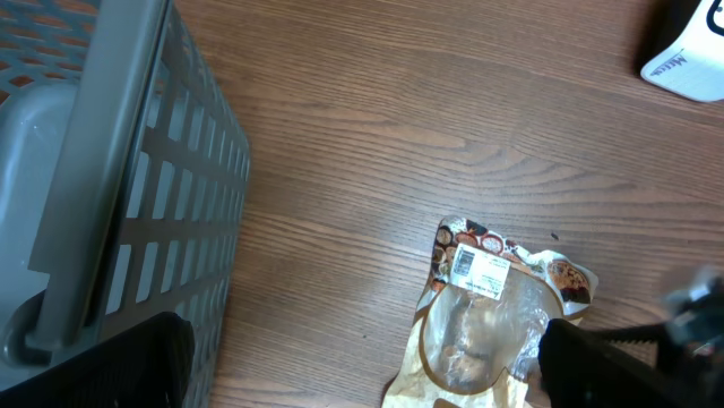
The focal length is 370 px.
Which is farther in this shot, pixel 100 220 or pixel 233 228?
pixel 233 228

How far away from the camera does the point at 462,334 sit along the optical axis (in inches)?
14.34

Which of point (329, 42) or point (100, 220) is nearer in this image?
point (100, 220)

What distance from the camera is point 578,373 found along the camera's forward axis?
80mm

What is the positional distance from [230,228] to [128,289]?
0.18 metres

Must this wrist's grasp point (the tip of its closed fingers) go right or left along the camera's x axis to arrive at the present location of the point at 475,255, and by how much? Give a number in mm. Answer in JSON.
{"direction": "right", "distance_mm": 107}

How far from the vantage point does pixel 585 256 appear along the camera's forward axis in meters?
0.38

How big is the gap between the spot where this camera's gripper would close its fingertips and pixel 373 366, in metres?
0.30

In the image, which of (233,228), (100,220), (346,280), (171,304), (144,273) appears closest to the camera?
(100,220)

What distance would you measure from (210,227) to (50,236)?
146mm

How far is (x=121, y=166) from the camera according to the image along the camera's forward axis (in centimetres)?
11.0

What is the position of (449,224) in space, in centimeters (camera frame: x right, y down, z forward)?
(8.7, 2.0, 37.3)

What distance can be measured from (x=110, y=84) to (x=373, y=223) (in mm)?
284

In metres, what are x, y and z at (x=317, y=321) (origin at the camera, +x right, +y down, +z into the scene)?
(-0.046, 0.115, 0.366)

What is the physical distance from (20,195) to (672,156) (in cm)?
65.4

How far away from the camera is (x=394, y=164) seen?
1.245ft

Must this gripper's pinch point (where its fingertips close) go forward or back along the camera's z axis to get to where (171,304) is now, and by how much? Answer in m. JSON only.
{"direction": "forward", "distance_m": 0.090}

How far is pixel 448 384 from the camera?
35.6cm

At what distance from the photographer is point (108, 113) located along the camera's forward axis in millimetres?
108

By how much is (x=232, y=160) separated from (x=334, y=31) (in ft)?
0.65

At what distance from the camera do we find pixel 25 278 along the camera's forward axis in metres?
0.34

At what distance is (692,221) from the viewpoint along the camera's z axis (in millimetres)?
381

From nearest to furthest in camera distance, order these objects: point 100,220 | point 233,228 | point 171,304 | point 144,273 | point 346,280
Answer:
point 100,220 < point 144,273 < point 171,304 < point 233,228 < point 346,280

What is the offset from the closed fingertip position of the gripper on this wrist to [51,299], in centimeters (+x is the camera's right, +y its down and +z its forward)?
(-8.5, -0.8, 0.5)

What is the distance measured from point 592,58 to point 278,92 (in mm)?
338

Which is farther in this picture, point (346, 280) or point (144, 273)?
point (346, 280)

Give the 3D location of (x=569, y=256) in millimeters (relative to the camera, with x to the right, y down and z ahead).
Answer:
(211, 52, 375)
